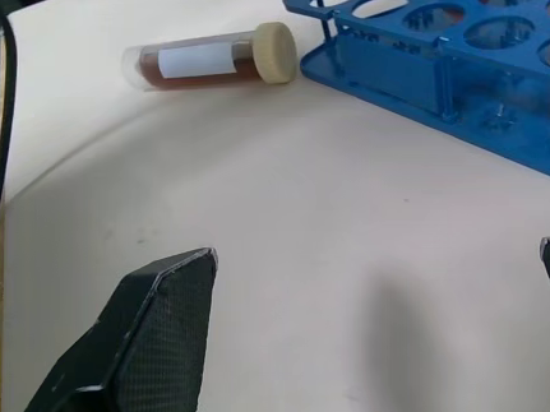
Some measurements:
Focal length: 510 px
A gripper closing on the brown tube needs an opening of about 2.9 cm.
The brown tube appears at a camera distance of 28.6 cm.
